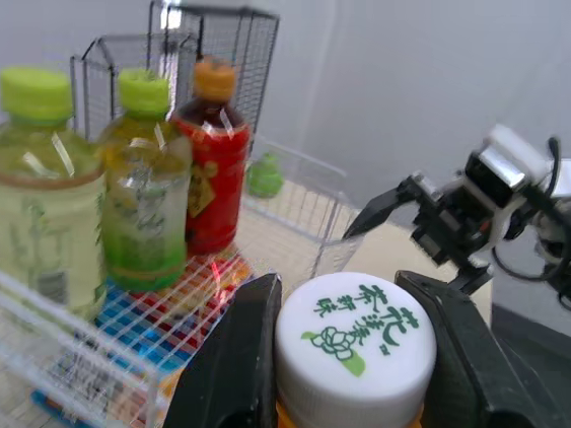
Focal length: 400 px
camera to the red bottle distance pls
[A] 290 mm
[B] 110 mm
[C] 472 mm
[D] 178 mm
A
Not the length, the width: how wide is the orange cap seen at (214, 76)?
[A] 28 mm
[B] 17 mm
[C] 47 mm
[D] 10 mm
A
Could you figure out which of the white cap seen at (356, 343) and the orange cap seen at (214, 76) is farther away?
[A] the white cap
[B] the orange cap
B
